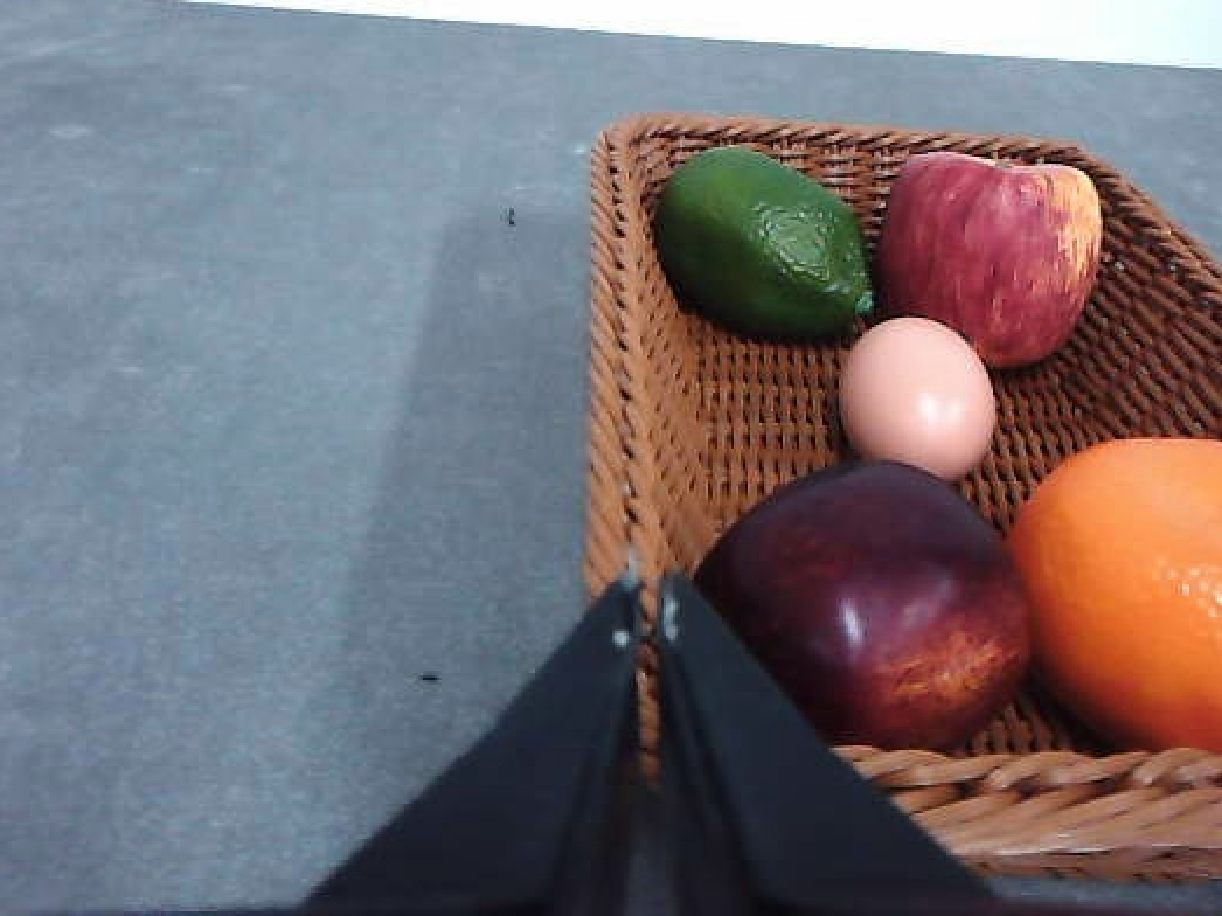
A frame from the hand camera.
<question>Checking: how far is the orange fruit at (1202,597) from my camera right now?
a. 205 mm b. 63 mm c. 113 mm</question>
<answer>a. 205 mm</answer>
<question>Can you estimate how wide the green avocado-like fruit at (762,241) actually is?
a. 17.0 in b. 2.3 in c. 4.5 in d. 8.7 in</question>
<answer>b. 2.3 in</answer>
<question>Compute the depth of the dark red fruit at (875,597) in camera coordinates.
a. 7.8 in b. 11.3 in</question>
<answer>a. 7.8 in</answer>
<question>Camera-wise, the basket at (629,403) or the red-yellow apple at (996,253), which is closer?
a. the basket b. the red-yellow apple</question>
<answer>a. the basket</answer>
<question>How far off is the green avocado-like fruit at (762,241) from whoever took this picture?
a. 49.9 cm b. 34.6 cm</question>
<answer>b. 34.6 cm</answer>
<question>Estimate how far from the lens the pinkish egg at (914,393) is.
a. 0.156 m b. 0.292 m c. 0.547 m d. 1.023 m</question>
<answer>b. 0.292 m</answer>
